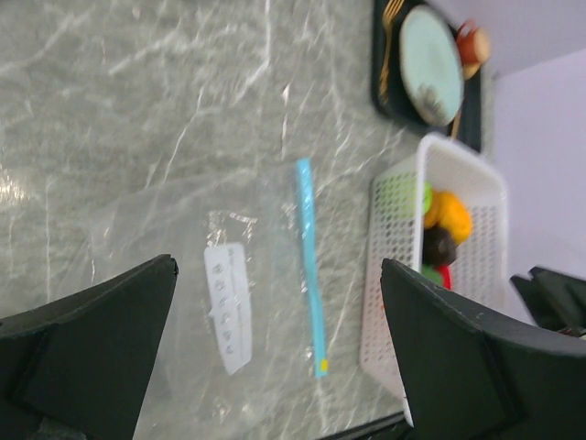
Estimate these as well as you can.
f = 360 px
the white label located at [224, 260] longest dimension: 12.6 centimetres.
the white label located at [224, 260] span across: 3.9 centimetres.
